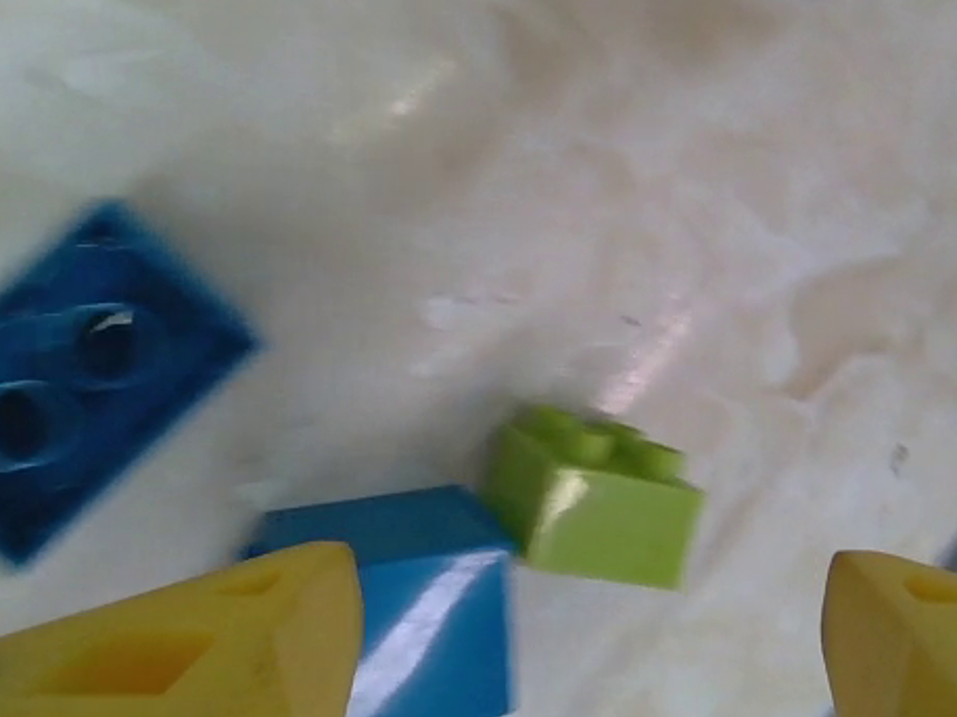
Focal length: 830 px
If the image is given a quarter turn clockwise, would the blue brick seen at (425, 617) end up above or below the lime green brick seen at (592, 498)? -> Above
Suppose the gripper picks items starting from the bottom of the frame and working up. Which of the blue brick seen at (425, 617) or the lime green brick seen at (592, 498) does it pick first? -> The blue brick
From the camera's view, a person staring at the lime green brick seen at (592, 498) hears 'look at the blue brick seen at (425, 617)'. Which way do they turn, right or left? -> Left
